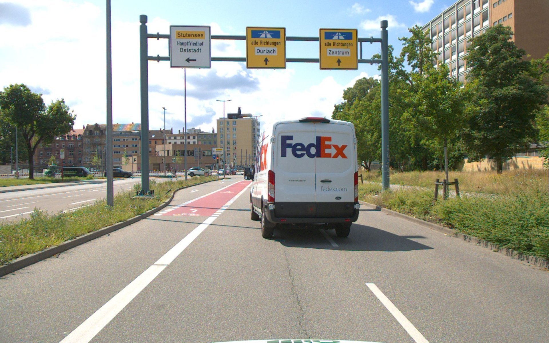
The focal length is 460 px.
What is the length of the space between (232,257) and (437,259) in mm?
3551

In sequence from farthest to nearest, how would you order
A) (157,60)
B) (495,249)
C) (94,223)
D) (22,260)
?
(157,60)
(94,223)
(495,249)
(22,260)

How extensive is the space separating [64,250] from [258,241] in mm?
3726

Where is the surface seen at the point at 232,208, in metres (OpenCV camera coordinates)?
(-1.82, 1.50, 18.11)

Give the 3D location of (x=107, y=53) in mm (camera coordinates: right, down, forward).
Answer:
(-5433, -3503, 14667)

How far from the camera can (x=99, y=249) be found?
8.58 metres

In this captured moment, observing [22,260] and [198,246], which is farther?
[198,246]

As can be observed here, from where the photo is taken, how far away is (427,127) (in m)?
14.2

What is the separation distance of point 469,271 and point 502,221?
2346 mm

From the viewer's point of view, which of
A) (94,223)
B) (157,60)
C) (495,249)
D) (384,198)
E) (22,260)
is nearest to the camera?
(22,260)

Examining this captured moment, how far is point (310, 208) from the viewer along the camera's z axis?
9304 mm

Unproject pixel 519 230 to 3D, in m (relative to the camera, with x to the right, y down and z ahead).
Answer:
(4.23, 1.04, 8.10)

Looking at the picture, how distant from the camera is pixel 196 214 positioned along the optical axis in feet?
50.9

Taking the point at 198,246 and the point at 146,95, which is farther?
the point at 146,95

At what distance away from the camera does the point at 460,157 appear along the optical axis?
57.7 meters

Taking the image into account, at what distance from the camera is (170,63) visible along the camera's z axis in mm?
19871

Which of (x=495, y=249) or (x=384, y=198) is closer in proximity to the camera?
(x=495, y=249)

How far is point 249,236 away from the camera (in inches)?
416

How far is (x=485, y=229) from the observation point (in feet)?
30.9

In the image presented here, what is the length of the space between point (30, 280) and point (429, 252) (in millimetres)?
6654

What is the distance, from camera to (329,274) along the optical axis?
6.78 m

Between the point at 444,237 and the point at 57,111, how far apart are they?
2219 inches

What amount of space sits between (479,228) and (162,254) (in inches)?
259
